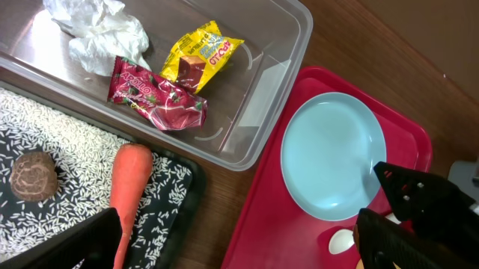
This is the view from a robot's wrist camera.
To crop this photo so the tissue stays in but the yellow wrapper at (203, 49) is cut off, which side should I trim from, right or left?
right
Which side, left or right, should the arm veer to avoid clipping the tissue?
right
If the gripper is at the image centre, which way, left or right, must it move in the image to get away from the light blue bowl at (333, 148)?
left
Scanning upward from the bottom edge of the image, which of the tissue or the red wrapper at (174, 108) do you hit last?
the tissue
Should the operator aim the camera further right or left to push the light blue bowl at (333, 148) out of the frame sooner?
left
